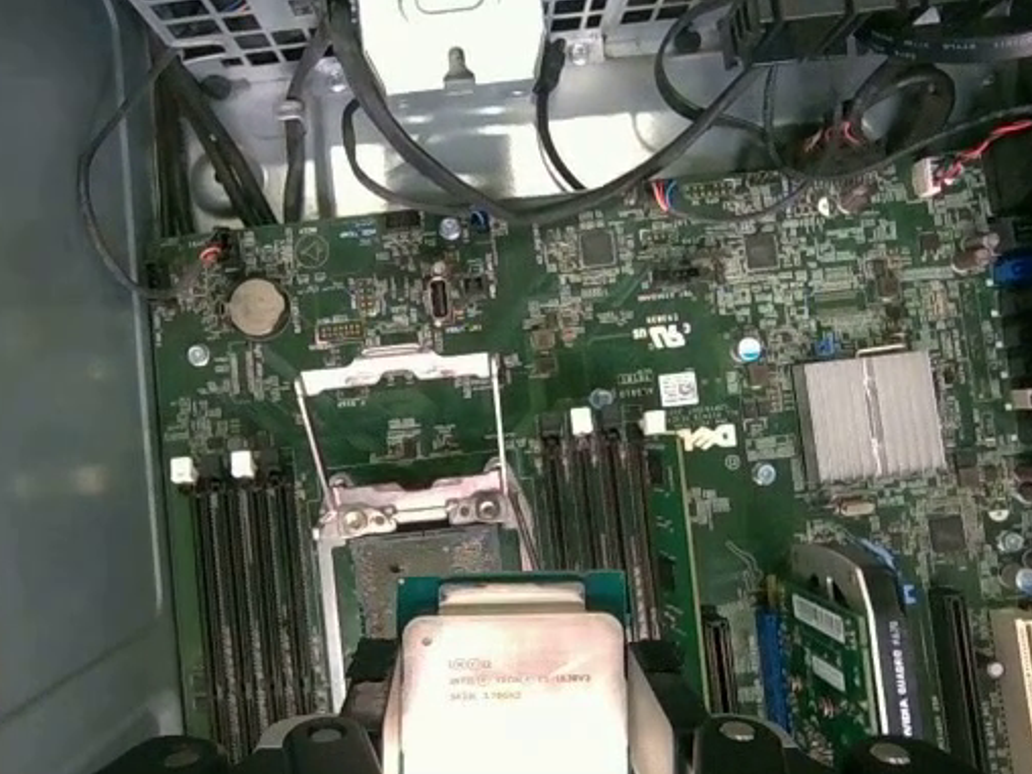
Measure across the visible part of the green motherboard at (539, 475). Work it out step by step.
Real size ≈ 29.3 cm
Endpoints: (166, 472), (1015, 480)
Size in pixels = sqrt((1015 - 166)^2 + (480 - 472)^2) = 849 px
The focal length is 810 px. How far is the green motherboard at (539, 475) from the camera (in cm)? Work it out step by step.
Depth = focal length * real size / size in pixels = 810 * 29.3 / 849 = 28.0 cm
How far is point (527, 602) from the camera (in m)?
0.163
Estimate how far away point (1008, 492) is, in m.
0.280
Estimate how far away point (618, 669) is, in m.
0.153
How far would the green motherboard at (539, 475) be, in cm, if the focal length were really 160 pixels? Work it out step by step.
Depth = focal length * real size / size in pixels = 160 * 29.3 / 849 = 5.5 cm
